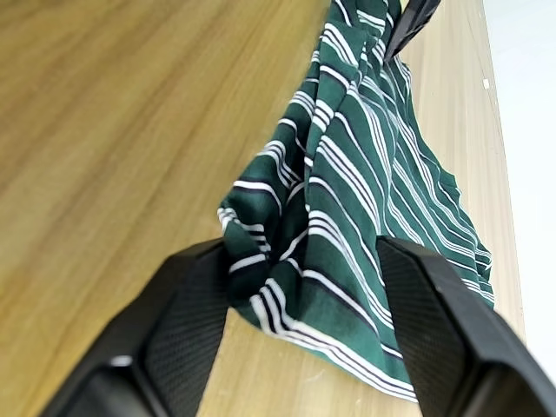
Prompt: how far away is the spot at (105, 266) from the camera in this shot
Response: 9.3 cm

Prompt: How far off is the spot at (114, 274) from whoever took this picture?
Response: 9.5 cm

Prompt: the spot at (176, 237) further from lens than the spot at (195, 259)
Response: Yes

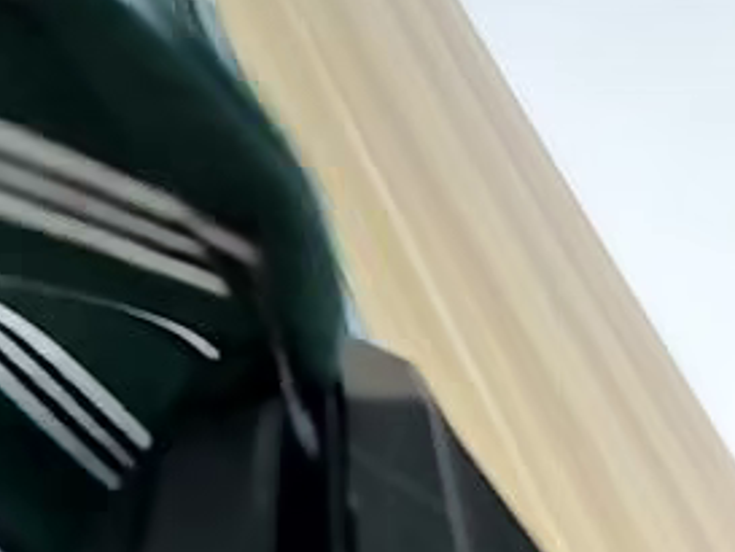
Prompt: how far away is the spot at (289, 445) from the camera in this shot
Response: 7.2 cm

Prompt: How far off is the spot at (720, 146) from whoever took this picture?
Response: 63.1 cm

Prompt: the spot at (510, 133) further from lens than the spot at (375, 539)
Response: Yes

